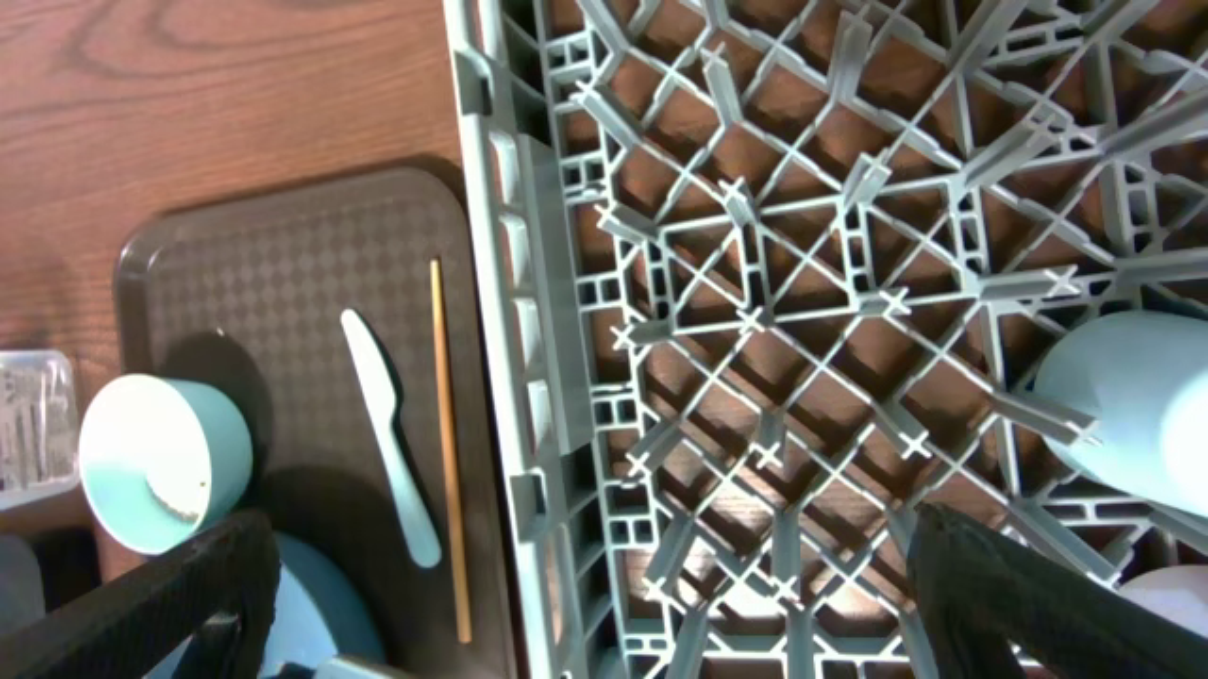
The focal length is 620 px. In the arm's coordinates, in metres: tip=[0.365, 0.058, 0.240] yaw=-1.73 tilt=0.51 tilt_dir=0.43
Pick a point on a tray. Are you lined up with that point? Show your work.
Tray: at (246, 272)
Where the gripper would land: (734, 400)
Error right in the picture ≈ -0.336 m
Error up in the picture ≈ 0.074 m
Picture right, in the arm's axes = (cos(yaw), sin(yaw)) = (cos(-1.73), sin(-1.73)) = (-0.159, -0.987)
Picture up, in the arm's axes = (-sin(yaw), cos(yaw)) = (0.987, -0.159)
Move = error right × picture right + error up × picture up = -0.336 × (-0.159, -0.987) + 0.074 × (0.987, -0.159) = (0.126, 0.320) m
Target = tip + move = (0.365, 0.058) + (0.126, 0.320) = (0.491, 0.378) m
Distance to move = √(0.126² + 0.320²) = 0.344 m
Lined up (within 0.02 m)? 0.344 ≥ 0.02, so no
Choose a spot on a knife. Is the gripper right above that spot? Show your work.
Knife: at (380, 393)
Where the gripper would land: (734, 400)
Error right in the picture ≈ -0.222 m
Error up in the picture ≈ -0.006 m
Picture right, in the arm's axes = (cos(yaw), sin(yaw)) = (cos(-1.73), sin(-1.73)) = (-0.159, -0.987)
Picture up, in the arm's axes = (-sin(yaw), cos(yaw)) = (0.987, -0.159)
Move = error right × picture right + error up × picture up = -0.222 × (-0.159, -0.987) + (-0.006) × (0.987, -0.159) = (0.029, 0.220) m
Target = tip + move = (0.365, 0.058) + (0.029, 0.220) = (0.394, 0.278) m
Distance to move = √(0.029² + 0.220²) = 0.222 m
Lined up (within 0.02 m)? 0.222 ≥ 0.02, so no
